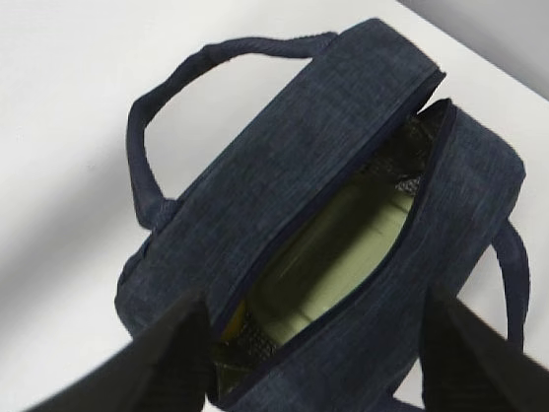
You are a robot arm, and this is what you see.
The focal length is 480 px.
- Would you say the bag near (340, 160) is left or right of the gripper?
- Right.
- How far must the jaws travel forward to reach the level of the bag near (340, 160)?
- Around 0.118m.
